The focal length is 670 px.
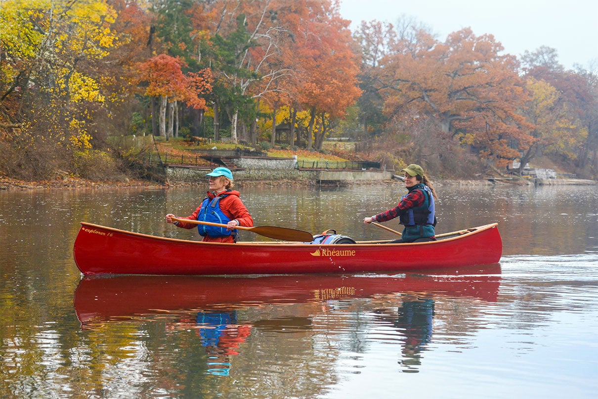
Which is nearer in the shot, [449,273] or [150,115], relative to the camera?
[449,273]

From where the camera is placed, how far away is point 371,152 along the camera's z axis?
2167 inches

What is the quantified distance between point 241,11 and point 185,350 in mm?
41379

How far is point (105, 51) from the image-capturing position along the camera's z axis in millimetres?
32094

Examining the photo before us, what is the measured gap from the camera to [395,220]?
1964 cm

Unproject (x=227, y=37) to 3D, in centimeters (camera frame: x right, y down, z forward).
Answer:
(-479, -1076, 4475)

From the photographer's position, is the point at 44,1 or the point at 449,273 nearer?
the point at 449,273

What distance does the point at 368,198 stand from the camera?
99.3 feet

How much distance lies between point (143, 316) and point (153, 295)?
1.13m

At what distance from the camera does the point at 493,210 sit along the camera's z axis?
23.7 meters

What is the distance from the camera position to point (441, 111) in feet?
186

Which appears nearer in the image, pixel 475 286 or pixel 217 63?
pixel 475 286

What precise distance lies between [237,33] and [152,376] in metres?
37.3

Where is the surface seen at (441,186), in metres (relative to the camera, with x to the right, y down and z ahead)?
(10.12, -0.91, 47.84)

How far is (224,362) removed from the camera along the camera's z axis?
17.2 ft

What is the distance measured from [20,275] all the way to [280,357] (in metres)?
5.22

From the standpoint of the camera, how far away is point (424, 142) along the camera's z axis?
56281 mm

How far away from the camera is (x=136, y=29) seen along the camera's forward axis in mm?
40031

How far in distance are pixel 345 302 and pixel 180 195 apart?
20.8 m

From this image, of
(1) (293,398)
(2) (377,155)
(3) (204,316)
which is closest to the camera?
(1) (293,398)

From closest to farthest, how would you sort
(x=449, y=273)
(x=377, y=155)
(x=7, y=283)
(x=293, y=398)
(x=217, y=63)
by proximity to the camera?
(x=293, y=398)
(x=7, y=283)
(x=449, y=273)
(x=217, y=63)
(x=377, y=155)

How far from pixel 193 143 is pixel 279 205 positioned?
19.0 metres

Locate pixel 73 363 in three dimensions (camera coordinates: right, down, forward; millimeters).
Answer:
(-1715, 1247, 5109)
